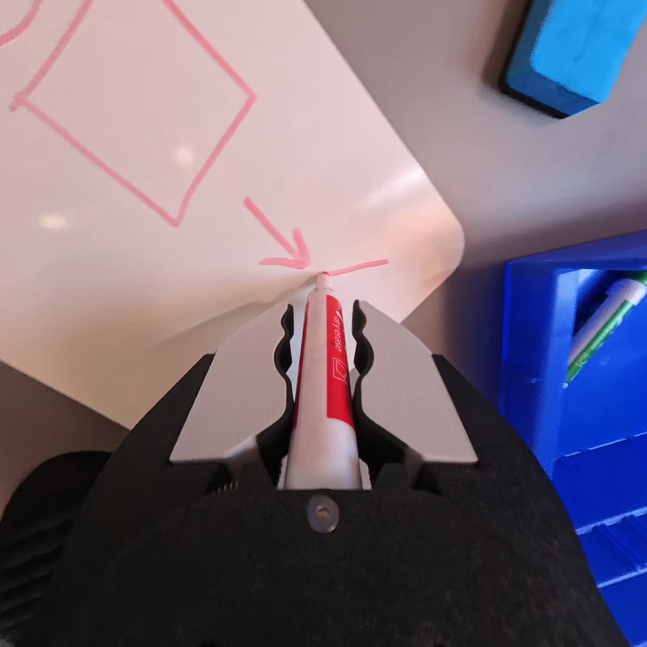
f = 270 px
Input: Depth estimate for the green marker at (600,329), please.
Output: ~18.0 cm.
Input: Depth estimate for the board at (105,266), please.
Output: ~13.9 cm.
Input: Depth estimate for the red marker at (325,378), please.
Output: ~8.1 cm.
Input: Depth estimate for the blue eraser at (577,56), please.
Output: ~12.5 cm.
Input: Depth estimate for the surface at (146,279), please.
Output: ~14.4 cm.
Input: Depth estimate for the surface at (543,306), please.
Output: ~13.5 cm.
